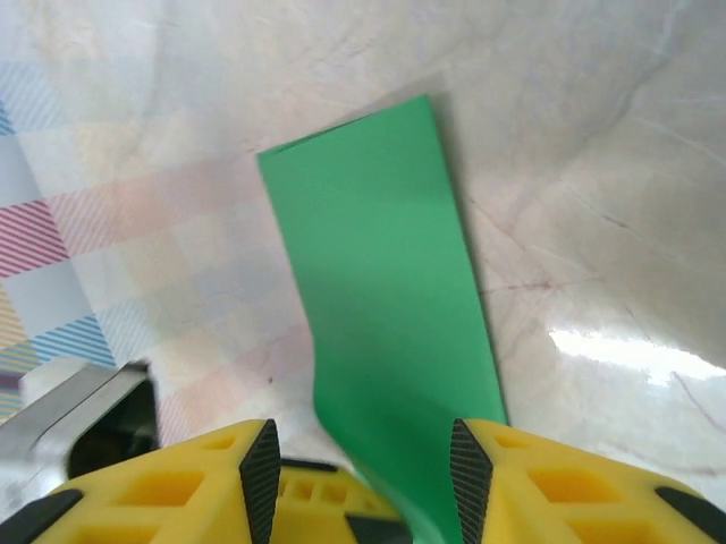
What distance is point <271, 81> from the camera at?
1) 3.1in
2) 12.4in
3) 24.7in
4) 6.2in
4) 6.2in
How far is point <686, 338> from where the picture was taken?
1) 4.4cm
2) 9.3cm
2) 9.3cm
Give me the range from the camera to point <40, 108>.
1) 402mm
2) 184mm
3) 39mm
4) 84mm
1) 402mm
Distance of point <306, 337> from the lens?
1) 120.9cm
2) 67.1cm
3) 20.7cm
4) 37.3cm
3) 20.7cm
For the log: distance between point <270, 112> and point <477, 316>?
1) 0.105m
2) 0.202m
1) 0.105m
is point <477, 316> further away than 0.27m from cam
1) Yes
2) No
2) No
